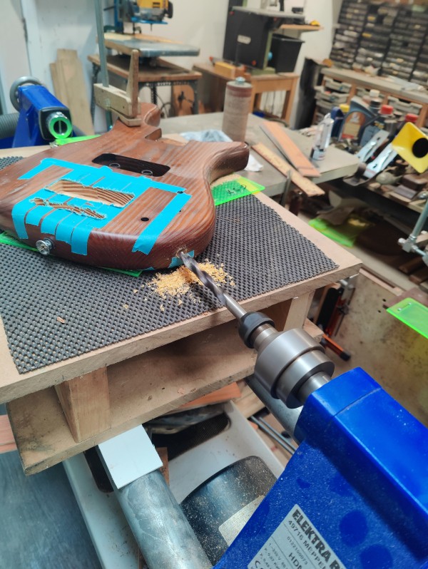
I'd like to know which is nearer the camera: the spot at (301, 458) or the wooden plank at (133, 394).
the spot at (301, 458)
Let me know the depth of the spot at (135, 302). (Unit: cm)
63.7 centimetres
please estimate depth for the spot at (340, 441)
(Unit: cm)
46.8 centimetres
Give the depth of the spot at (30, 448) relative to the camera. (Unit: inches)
25.0 inches
